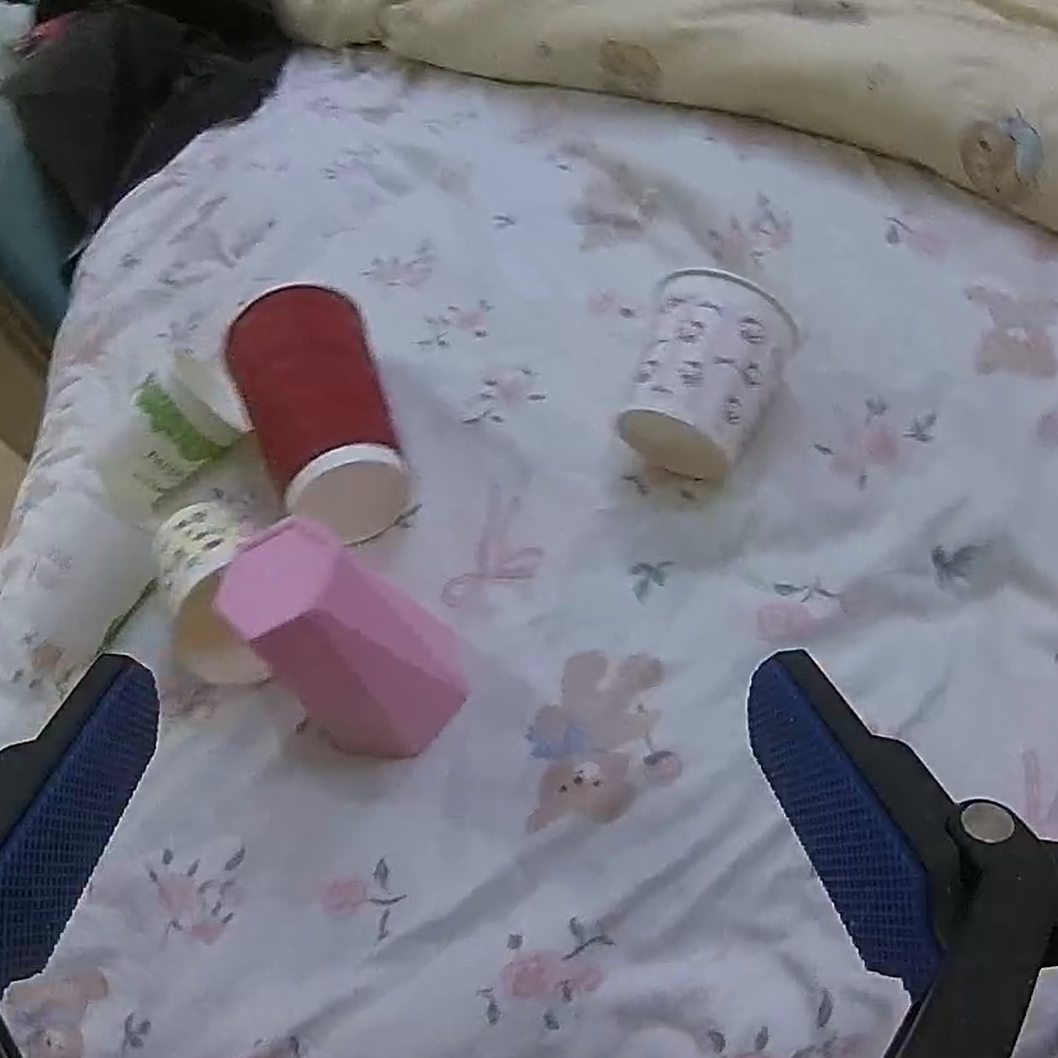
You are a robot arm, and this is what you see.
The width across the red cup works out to 6.9cm.
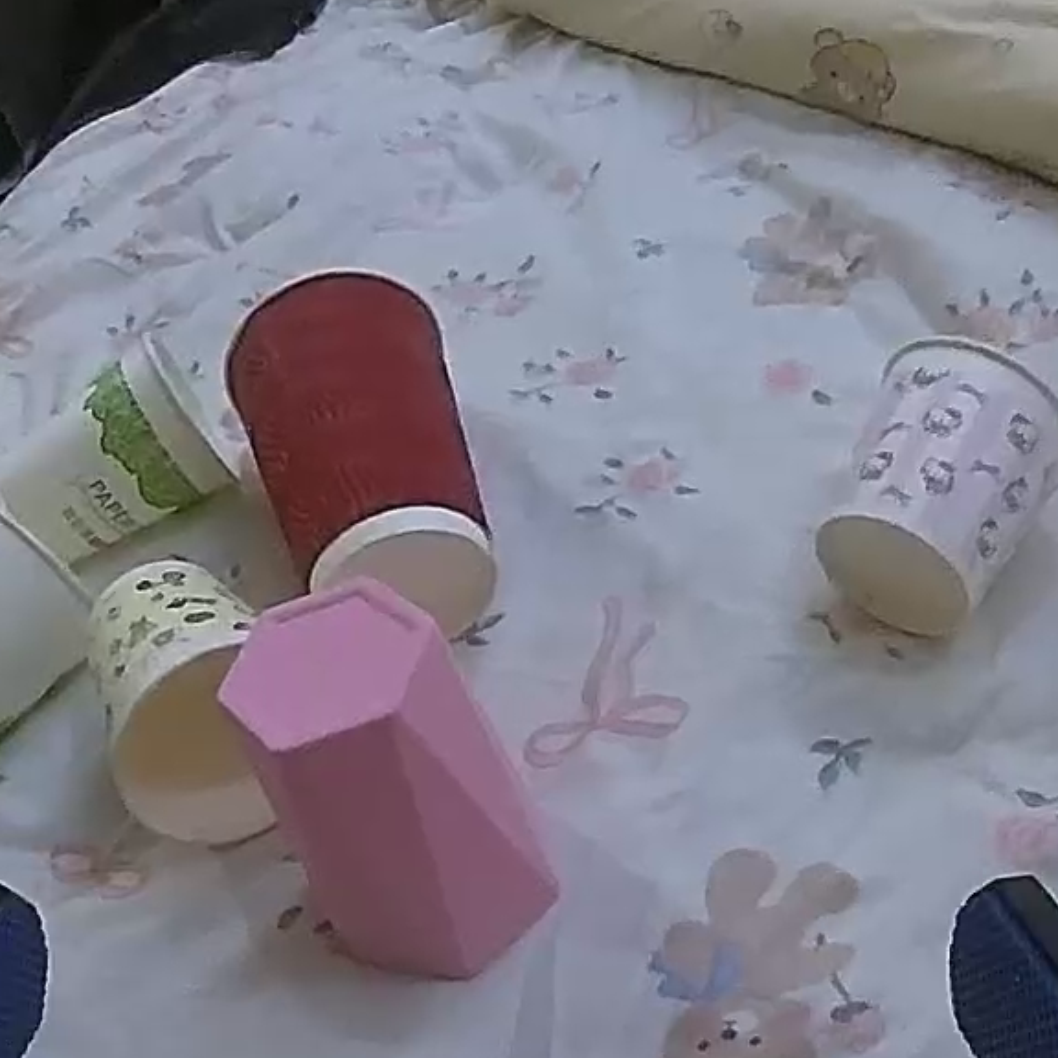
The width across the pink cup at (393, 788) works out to 5.4cm.
